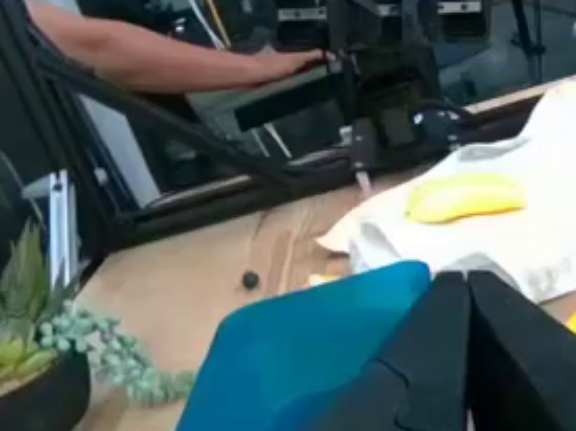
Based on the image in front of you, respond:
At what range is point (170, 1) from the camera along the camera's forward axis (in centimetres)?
360.1

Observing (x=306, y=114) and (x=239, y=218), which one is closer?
(x=239, y=218)

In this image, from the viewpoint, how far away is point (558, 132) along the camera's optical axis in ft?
1.893

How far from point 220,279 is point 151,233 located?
202 millimetres

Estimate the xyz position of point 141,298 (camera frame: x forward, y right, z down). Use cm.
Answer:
(67.2, -13.3, 7.7)

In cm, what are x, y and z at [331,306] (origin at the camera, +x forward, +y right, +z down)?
(41.0, 2.8, 5.4)

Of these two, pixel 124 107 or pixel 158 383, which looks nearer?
pixel 158 383

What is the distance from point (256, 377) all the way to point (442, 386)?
0.356 m

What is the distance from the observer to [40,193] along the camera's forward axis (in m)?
0.815

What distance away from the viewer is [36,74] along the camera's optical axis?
0.757 m

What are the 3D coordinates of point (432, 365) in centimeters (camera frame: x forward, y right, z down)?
(7.2, 1.6, 1.6)

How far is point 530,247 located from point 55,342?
0.318m

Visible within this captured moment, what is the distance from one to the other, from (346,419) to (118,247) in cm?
79.2

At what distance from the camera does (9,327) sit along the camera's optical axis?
48.3 centimetres

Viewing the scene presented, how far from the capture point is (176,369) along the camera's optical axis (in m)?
0.519

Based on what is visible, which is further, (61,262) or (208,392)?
(61,262)

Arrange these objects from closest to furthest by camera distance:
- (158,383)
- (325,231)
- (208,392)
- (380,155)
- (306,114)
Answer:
(208,392)
(158,383)
(325,231)
(380,155)
(306,114)

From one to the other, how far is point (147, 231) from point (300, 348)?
17.46 inches

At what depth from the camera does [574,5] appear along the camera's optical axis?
292.8 cm

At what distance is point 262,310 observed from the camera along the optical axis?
417 mm

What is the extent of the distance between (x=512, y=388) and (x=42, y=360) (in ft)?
1.438

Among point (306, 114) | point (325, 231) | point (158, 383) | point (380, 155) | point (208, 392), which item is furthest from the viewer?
point (306, 114)

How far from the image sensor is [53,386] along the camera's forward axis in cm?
46.9
